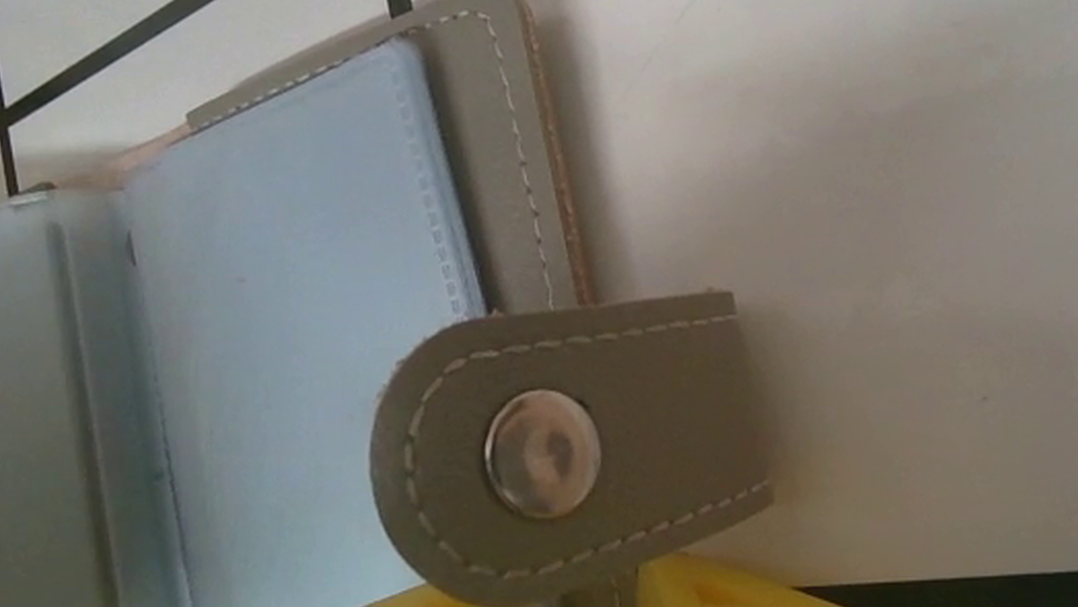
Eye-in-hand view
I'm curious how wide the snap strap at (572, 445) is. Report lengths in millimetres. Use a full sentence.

A gripper closing on the snap strap at (572, 445) needs an opening of about 21 mm.

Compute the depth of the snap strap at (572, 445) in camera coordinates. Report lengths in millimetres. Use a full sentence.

The distance from the camera to the snap strap at (572, 445) comes out to 60 mm.

